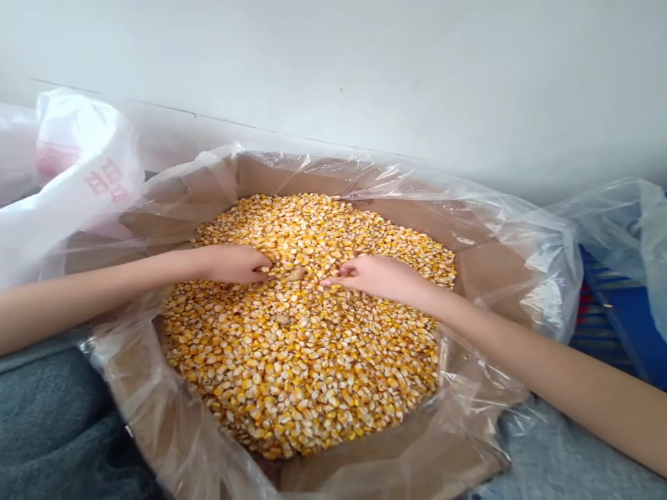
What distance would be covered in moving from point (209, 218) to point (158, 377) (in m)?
0.276

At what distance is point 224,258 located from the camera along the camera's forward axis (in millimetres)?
220

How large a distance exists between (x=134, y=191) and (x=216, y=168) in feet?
0.329

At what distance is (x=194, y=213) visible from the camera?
11.02 inches

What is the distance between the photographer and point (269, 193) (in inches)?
14.08

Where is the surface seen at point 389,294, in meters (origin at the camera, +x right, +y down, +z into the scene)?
(0.056, 0.062, 0.249)

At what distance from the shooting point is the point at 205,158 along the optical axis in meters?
0.231

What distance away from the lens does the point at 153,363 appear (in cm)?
15.3

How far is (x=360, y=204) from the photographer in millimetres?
413

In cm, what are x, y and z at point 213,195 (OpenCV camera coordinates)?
(-17.3, -10.4, 28.5)

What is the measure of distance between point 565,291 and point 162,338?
1.380 ft

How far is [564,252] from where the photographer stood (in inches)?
10.93

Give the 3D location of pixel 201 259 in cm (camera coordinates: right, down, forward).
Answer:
(-13.3, 1.3, 19.9)

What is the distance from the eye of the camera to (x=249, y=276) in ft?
0.802

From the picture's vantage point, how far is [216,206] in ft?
1.025
